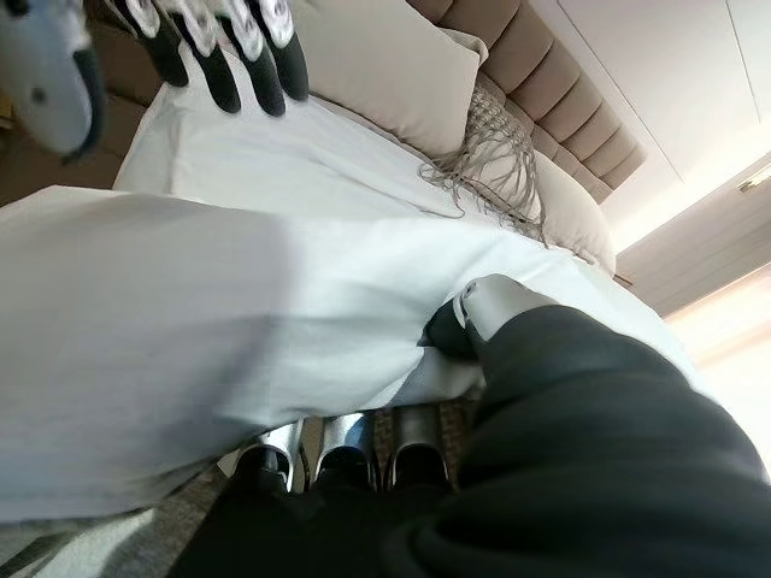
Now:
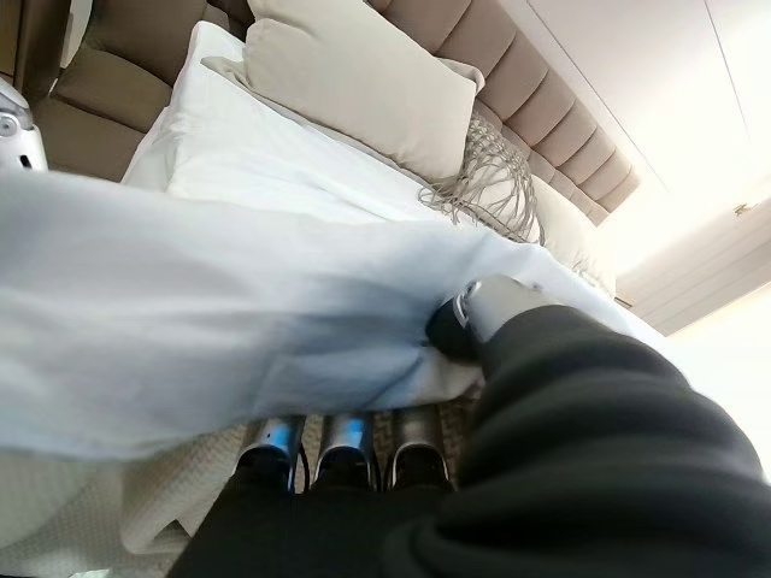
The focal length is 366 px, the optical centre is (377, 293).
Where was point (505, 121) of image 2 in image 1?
[508, 94]
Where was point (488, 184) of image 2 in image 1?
[489, 160]
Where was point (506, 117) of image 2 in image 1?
[510, 90]
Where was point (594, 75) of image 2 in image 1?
[601, 46]
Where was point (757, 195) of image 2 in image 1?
[763, 173]
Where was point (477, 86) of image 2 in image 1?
[480, 57]
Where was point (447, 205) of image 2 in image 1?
[448, 181]
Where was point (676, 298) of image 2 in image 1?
[676, 276]
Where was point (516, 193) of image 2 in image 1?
[517, 169]
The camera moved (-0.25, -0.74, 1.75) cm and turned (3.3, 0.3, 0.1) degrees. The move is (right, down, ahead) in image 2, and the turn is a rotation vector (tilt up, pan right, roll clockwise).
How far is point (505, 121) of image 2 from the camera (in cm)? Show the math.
In image 1: (508, 94)
Lens distortion: small
Corrected for the turn = (508, 94) rotated by (-3.3, -0.3, -0.1) degrees = (502, 121)
Disparity in x = 502 - 505 = -3 px, too small to triangulate
Depth ≈ 121.3 cm
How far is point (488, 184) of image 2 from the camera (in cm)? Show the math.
In image 1: (489, 160)
Lens distortion: small
Corrected for the turn = (489, 160) rotated by (-3.3, -0.3, -0.1) degrees = (485, 183)
Disparity in x = 485 - 488 = -3 px, too small to triangulate
Depth ≈ 95.8 cm
